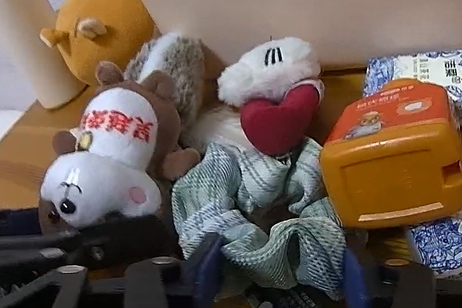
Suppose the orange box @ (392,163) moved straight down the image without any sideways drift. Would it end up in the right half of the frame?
yes
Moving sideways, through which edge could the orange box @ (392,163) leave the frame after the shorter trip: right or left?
right
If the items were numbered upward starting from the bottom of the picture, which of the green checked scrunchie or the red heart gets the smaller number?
the green checked scrunchie
